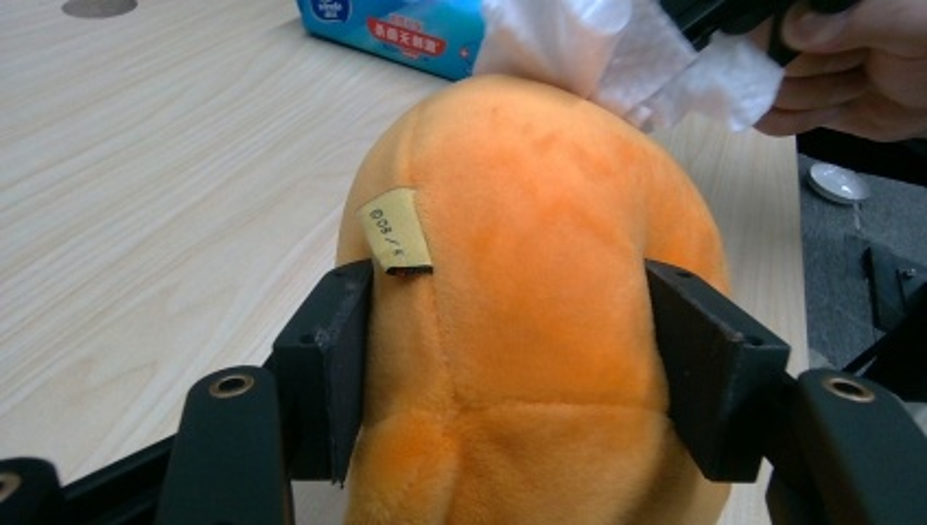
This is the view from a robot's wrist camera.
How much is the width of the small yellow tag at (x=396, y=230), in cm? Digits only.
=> 1.0
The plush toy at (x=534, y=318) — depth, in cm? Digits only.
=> 7.9
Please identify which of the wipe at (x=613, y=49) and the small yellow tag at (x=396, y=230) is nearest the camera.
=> small yellow tag
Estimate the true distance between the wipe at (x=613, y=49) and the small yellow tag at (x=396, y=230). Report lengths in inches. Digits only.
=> 2.9
